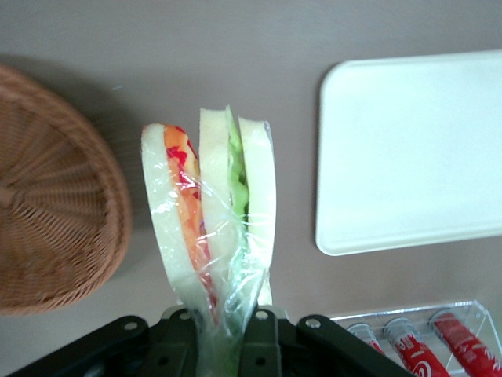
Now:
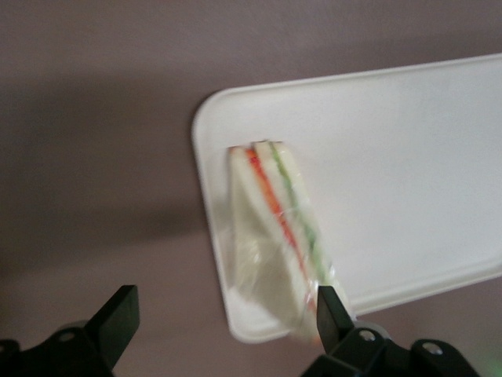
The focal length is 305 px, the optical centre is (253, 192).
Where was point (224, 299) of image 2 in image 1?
[316, 217]
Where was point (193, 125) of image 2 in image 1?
[321, 84]
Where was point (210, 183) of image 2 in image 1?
[324, 127]
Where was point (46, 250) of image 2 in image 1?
hidden
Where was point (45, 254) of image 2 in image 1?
hidden
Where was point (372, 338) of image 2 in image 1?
on the gripper
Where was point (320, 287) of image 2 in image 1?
on the gripper
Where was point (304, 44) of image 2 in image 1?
[403, 34]
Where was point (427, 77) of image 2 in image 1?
[487, 62]
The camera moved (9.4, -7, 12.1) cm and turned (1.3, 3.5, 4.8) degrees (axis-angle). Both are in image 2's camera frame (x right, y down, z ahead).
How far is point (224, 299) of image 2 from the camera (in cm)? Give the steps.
Match in image 1: (316, 217)
Lens distortion: small
With the camera's turn undone = (316, 217) rotated by (-1.3, -3.5, -4.8) degrees = (299, 219)
Shift in y = 219 - 299 = -80 px
Pixels from centre = 219 - 192 = 27 px
Depth = (focal length * move down - pixels from centre * move ahead) / shift = (305 * (-7) - 27 * 12.1) / (-80) = (-2135 - 326.7) / (-80) = -2461.7 / (-80) = 30.8 cm
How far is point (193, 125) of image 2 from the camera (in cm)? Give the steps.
Match in image 1: (321, 84)
Lens distortion: small
With the camera's turn undone = (321, 84) rotated by (-1.3, -3.5, -4.8) degrees = (292, 88)
Shift in x = 292 - 193 = 99 px
Pixels from centre = 292 - 253 = 39 px
Depth = (focal length * move right - pixels from centre * move ahead) / shift = (305 * 9.4 - 39 * 12.1) / 99 = (2867 - 471.9) / 99 = 2395.1 / 99 = 24.2 cm
